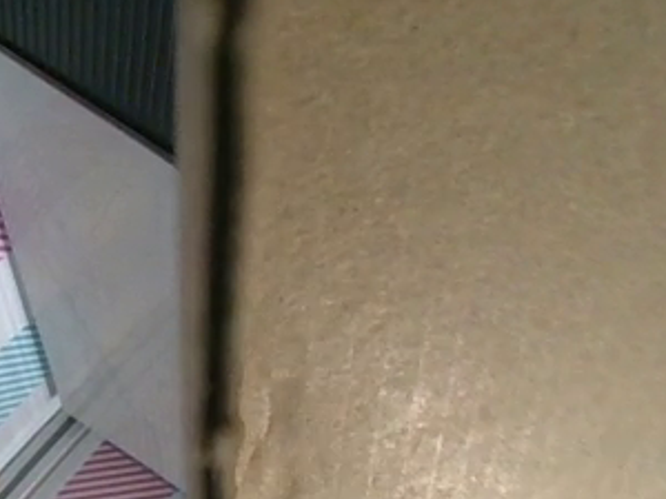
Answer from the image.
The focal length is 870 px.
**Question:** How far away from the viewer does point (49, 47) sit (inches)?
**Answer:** 11.4 inches

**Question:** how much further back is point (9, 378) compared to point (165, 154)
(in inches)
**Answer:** 15.0 inches

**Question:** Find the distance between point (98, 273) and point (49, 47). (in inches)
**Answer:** 10.4 inches

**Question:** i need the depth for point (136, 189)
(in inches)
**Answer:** 17.6 inches

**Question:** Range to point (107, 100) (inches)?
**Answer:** 11.5 inches

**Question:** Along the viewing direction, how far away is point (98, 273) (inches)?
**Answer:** 21.1 inches

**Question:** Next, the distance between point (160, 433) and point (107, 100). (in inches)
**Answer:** 16.5 inches

